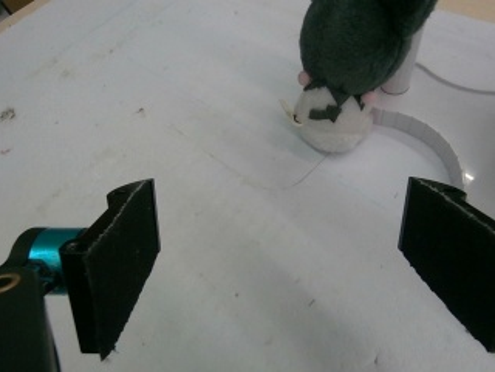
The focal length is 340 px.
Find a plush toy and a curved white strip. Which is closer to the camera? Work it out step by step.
Plush toy: pixel (355, 48), depth ~ 17.6 cm
Curved white strip: pixel (424, 132), depth ~ 23.0 cm
Comparison: 17.6 < 23.0
Answer: plush toy
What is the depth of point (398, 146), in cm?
23.7
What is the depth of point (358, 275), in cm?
19.6
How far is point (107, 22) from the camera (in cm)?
40.8
